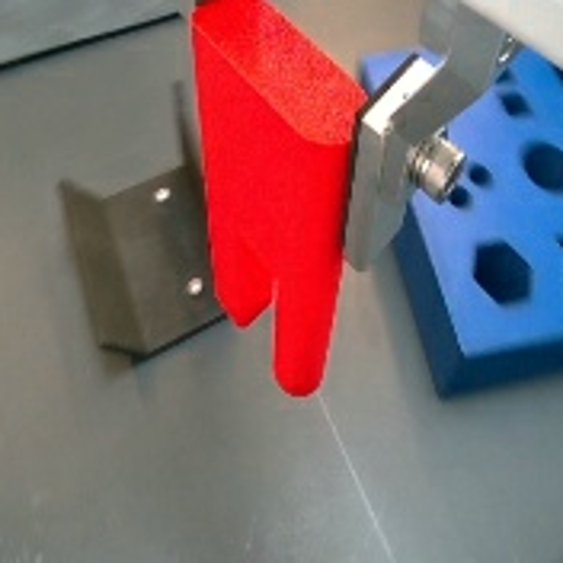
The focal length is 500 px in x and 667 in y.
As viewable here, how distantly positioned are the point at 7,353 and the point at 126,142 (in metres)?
0.174

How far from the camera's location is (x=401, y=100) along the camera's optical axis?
0.104 metres

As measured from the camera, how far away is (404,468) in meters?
0.335

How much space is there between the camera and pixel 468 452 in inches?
13.48

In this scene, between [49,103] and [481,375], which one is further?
[49,103]

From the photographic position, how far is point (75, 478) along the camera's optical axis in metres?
0.319

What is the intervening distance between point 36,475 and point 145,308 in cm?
10.8

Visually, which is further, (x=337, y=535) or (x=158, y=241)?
(x=158, y=241)

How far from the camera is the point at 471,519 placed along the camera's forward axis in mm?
323

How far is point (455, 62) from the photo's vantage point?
9.4 centimetres

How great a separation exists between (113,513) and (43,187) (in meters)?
0.226

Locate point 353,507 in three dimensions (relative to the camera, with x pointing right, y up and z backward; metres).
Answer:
(0.046, -0.108, -0.323)

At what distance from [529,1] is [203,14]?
3.44 inches

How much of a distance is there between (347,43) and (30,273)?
357mm

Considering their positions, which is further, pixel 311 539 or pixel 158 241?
pixel 158 241

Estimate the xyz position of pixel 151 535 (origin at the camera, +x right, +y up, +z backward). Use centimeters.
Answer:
(-8.0, -11.7, -30.8)

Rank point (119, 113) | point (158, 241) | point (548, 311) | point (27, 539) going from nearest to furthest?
point (27, 539), point (548, 311), point (158, 241), point (119, 113)

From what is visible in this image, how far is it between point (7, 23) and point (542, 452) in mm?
543

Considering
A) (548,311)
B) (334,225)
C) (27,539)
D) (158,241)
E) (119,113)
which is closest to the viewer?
(334,225)

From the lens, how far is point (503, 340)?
1.056 ft

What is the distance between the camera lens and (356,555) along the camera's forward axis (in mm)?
310

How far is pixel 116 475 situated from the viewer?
32.2 centimetres

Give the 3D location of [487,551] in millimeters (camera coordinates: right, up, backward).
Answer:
(128, -126, -316)
